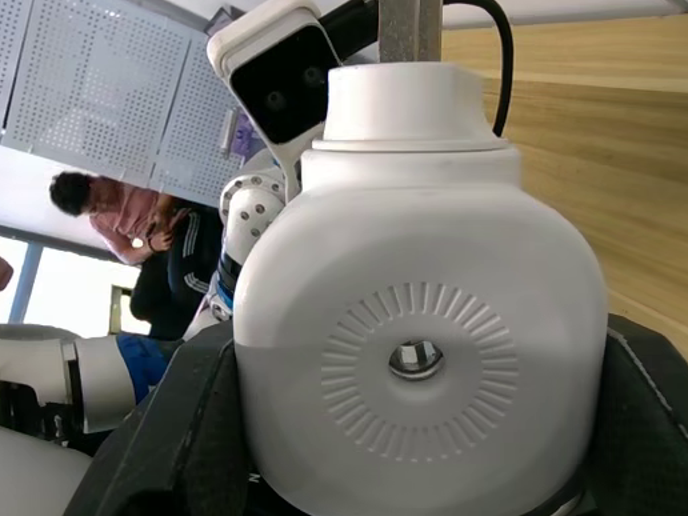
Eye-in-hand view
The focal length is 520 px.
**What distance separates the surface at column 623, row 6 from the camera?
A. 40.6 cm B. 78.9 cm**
A

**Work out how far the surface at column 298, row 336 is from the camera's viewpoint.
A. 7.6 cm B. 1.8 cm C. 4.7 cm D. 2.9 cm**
A

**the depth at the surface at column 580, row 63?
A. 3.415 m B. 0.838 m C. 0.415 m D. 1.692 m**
C

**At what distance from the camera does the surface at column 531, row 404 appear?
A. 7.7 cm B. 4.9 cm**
A

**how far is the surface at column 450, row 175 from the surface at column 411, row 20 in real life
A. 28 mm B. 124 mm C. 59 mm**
A

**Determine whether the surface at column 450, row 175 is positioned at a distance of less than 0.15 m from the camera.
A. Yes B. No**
A

